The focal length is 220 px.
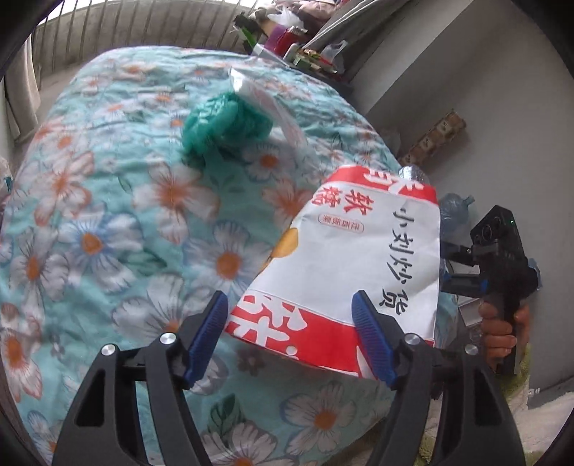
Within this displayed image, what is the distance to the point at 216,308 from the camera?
0.094 m

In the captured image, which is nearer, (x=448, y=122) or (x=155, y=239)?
(x=155, y=239)

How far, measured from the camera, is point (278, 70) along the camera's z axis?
0.342m

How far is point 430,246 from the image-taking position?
0.440 ft

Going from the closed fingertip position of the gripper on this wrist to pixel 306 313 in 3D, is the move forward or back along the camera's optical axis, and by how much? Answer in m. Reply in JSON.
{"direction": "back", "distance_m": 0.019}

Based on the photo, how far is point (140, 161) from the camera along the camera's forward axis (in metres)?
0.142

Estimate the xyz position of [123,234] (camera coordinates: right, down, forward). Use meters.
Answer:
(-0.107, -0.004, 0.115)

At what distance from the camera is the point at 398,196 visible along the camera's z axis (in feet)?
0.515

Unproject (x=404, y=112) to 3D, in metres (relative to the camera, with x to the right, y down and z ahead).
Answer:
(0.873, -0.953, 1.262)

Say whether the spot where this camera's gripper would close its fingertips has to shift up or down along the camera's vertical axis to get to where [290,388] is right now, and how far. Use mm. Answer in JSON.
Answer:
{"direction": "down", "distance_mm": 62}

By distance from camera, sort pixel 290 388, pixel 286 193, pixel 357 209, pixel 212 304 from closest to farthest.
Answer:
1. pixel 212 304
2. pixel 290 388
3. pixel 357 209
4. pixel 286 193

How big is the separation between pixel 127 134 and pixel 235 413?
0.783 feet

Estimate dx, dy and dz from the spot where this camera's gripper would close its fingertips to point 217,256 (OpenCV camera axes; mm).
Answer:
(-47, -24, 13)

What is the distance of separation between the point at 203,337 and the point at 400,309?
0.106 meters

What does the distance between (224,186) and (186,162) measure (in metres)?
0.040

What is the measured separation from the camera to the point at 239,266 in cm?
14.8

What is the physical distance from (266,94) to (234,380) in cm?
23.1

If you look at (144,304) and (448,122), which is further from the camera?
(448,122)

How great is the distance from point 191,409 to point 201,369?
5.7 centimetres

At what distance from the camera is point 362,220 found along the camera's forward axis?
0.484 ft

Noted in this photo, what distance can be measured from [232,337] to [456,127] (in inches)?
67.06

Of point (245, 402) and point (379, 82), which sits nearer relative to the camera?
point (245, 402)

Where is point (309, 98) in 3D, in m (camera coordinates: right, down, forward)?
(0.038, -0.240, 0.316)

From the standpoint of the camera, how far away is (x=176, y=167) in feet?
0.514

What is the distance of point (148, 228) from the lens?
0.415 ft

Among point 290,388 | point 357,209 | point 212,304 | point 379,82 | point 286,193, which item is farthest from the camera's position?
point 379,82

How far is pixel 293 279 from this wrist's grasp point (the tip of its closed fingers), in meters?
0.016
